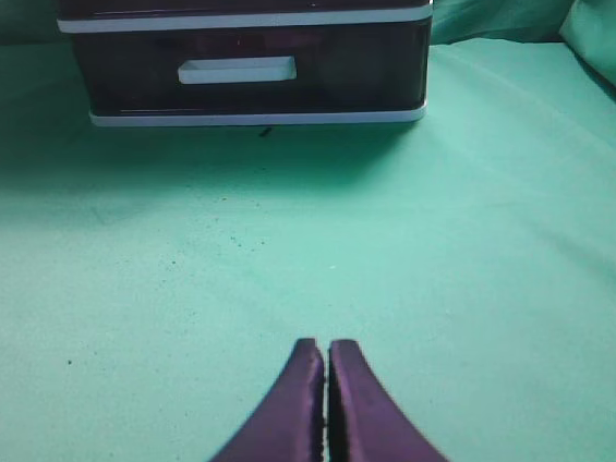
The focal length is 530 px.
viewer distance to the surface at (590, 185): 40.3 cm.
